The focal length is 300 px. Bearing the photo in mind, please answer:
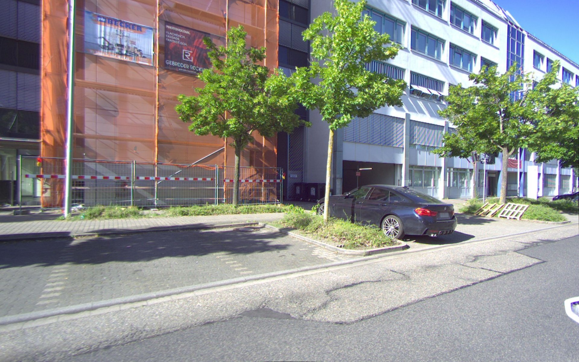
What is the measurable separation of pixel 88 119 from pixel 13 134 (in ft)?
10.5

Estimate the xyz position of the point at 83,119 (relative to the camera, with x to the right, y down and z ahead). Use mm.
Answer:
(-8764, -2561, 12472)

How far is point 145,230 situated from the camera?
7.66m

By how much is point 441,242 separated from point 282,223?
4340mm

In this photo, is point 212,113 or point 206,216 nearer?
point 206,216

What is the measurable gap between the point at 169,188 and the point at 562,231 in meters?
15.5

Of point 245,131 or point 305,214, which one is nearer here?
point 305,214

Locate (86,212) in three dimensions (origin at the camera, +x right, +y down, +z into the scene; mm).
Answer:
(-6533, 908, 9432)

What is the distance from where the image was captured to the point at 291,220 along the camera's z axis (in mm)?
8965

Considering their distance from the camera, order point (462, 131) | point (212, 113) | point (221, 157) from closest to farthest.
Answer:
1. point (212, 113)
2. point (221, 157)
3. point (462, 131)

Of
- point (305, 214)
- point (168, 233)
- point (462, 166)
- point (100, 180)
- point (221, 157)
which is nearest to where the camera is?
point (168, 233)

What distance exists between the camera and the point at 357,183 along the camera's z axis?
90.8 ft

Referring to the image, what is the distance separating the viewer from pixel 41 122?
559 inches

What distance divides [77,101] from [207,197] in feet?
25.7

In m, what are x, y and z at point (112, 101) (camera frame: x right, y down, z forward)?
(-7.84, -3.42, 13.02)

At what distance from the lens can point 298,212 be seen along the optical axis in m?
9.27

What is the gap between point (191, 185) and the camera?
14920 mm

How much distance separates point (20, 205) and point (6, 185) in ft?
9.18

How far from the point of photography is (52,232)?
6873 mm

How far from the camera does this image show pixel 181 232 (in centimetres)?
764

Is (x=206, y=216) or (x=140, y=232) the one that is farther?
(x=206, y=216)

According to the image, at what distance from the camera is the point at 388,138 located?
22725 mm

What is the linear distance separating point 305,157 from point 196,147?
30.9 ft
